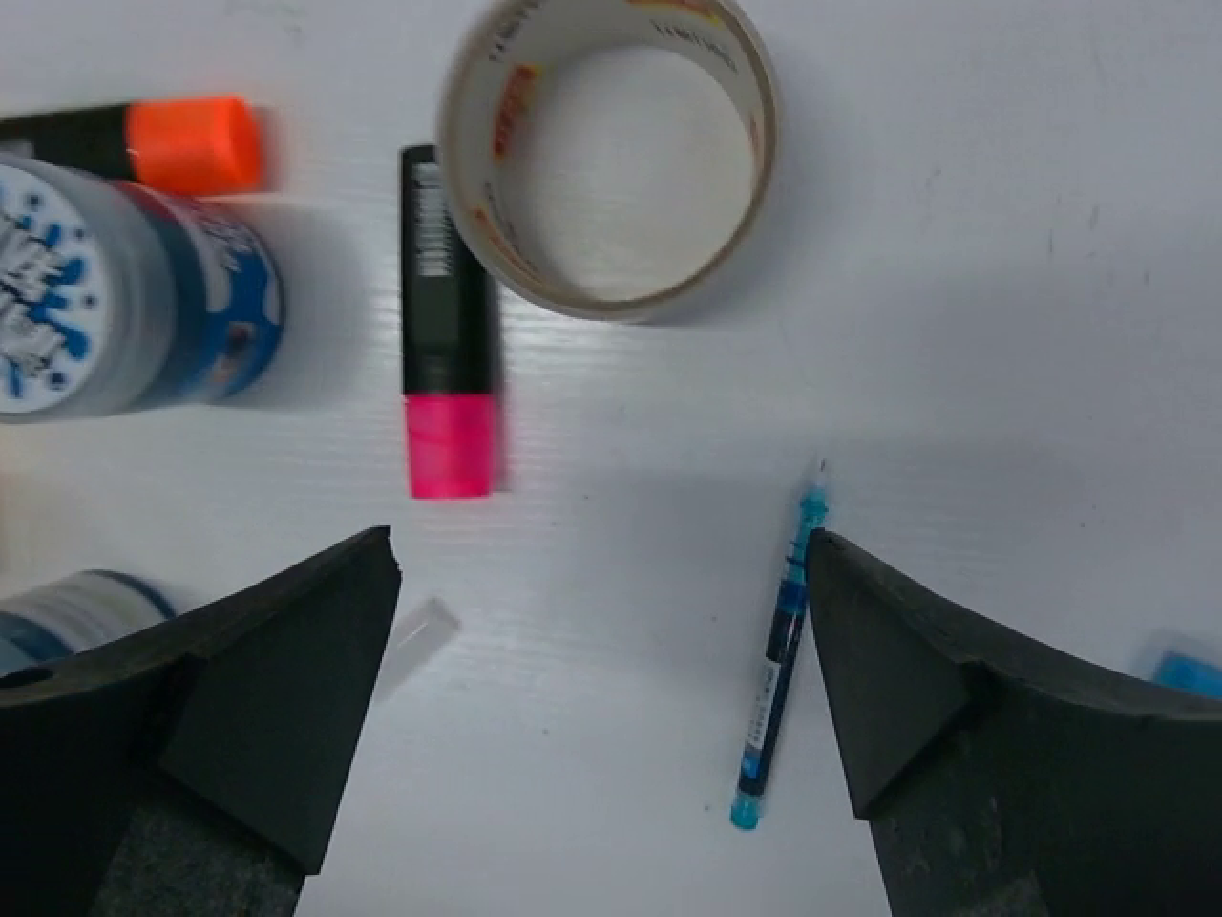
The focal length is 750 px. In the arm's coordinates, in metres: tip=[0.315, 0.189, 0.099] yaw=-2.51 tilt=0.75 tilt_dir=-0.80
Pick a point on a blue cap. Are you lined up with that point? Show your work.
Blue cap: at (745, 812)
Where the gripper would land if lowered vertically: (648, 478)
Offset right in the picture ≈ 0.034 m
Offset up in the picture ≈ -0.110 m
Picture right, in the arm's axes = (cos(yaw), sin(yaw)) = (cos(-2.51), sin(-2.51)) = (-0.807, -0.590)
Picture up, in the arm's axes = (-sin(yaw), cos(yaw)) = (0.590, -0.807)
Move = offset right × picture right + offset up × picture up = 0.034 × (-0.807, -0.590) + (-0.110) × (0.590, -0.807) = (-0.092, 0.069) m
Target = tip + move = (0.315, 0.189) + (-0.092, 0.069) = (0.223, 0.258) m
Distance to move = √((-0.092)² + 0.069²) = 0.115 m
Lined up (within 0.02 m)? 0.115 ≥ 0.02, so no
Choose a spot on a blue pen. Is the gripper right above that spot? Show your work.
Blue pen: at (791, 600)
Where the gripper would land if lowered vertically: (648, 478)
Offset right in the picture ≈ 0.045 m
Offset up in the picture ≈ -0.037 m
Picture right, in the arm's axes = (cos(yaw), sin(yaw)) = (cos(-2.51), sin(-2.51)) = (-0.807, -0.590)
Picture up, in the arm's axes = (-sin(yaw), cos(yaw)) = (0.590, -0.807)
Move = offset right × picture right + offset up × picture up = 0.045 × (-0.807, -0.590) + (-0.037) × (0.590, -0.807) = (-0.058, 0.003) m
Target = tip + move = (0.315, 0.189) + (-0.058, 0.003) = (0.257, 0.192) m
Distance to move = √((-0.058)² + 0.003²) = 0.058 m
Lined up (within 0.02 m)? 0.058 ≥ 0.02, so no
